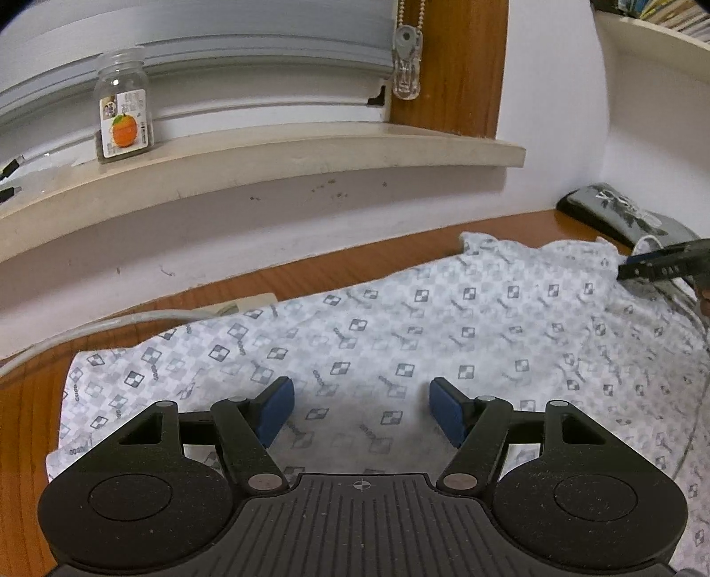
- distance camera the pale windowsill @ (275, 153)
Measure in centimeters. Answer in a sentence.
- The estimated depth of the pale windowsill @ (275, 153) from the camera is 19 centimeters.
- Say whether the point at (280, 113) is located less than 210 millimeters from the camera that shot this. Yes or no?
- no
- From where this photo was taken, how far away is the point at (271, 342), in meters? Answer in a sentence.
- The depth of the point at (271, 342) is 0.18 meters.
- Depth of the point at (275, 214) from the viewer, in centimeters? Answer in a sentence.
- From the viewpoint of this photo, the point at (275, 214) is 26 centimeters away.
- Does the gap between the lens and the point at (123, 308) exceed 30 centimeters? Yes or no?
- no
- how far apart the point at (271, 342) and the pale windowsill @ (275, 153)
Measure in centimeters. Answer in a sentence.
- distance from the point at (271, 342) to the pale windowsill @ (275, 153) is roughly 12 centimeters
